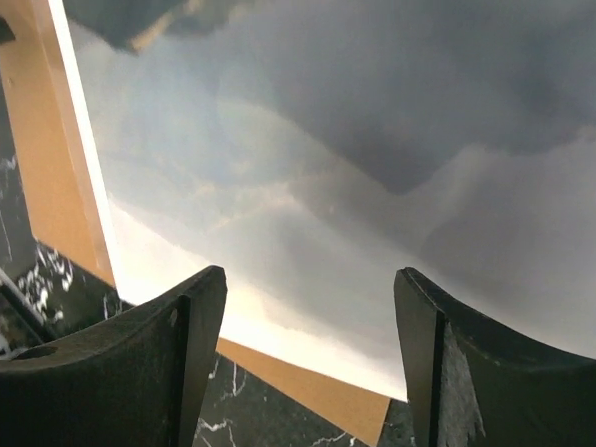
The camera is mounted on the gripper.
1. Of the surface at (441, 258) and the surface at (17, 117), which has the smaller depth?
The surface at (441, 258).
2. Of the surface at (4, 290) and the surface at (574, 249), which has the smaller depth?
The surface at (574, 249).
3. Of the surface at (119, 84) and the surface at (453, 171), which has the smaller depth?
The surface at (453, 171).
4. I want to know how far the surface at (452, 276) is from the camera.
161 millimetres.
